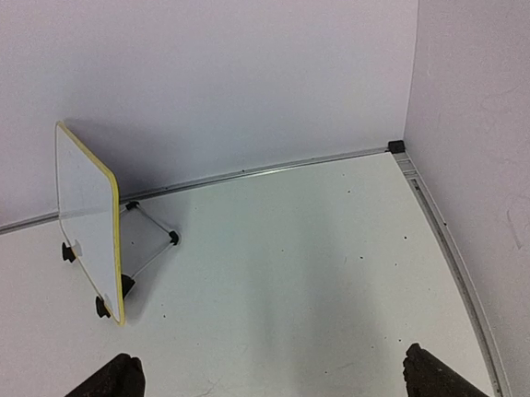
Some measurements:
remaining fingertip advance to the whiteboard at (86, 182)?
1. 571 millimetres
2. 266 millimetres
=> 2
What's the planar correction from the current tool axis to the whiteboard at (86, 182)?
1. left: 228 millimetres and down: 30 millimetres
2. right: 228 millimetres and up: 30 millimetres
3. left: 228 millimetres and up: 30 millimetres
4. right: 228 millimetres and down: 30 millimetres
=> 1
